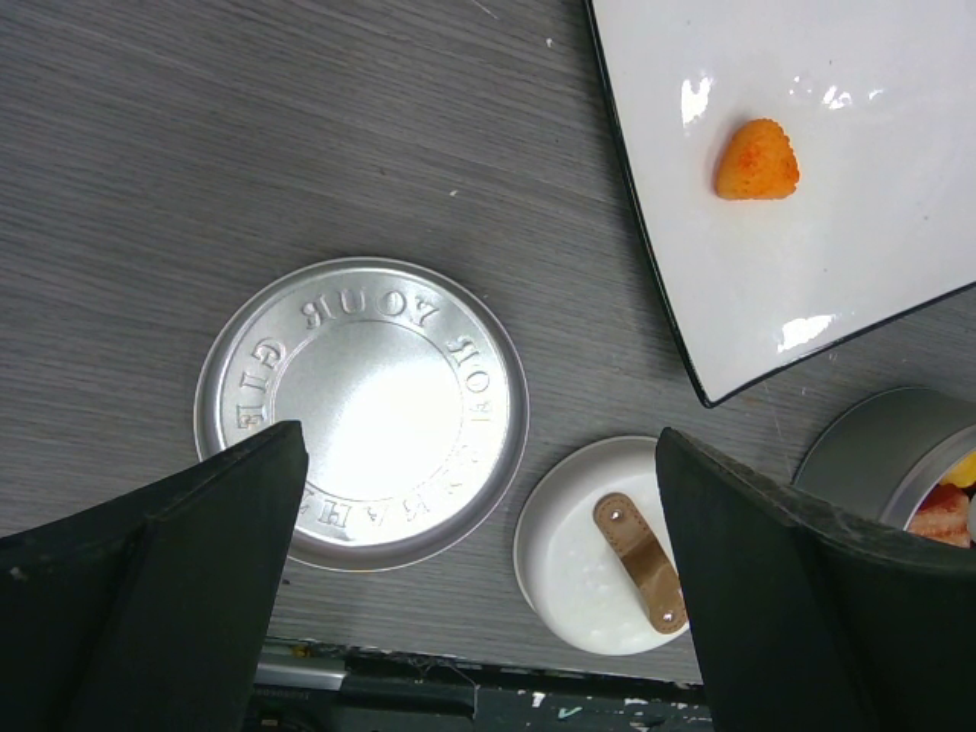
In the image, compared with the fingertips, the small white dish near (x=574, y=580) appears lower.
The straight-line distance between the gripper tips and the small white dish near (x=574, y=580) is 15 cm.
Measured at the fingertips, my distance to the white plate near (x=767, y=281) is 19 cm.
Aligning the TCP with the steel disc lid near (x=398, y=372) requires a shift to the left.
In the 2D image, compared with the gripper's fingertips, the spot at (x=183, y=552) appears lower.
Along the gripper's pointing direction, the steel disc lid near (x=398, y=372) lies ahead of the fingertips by 8 cm.
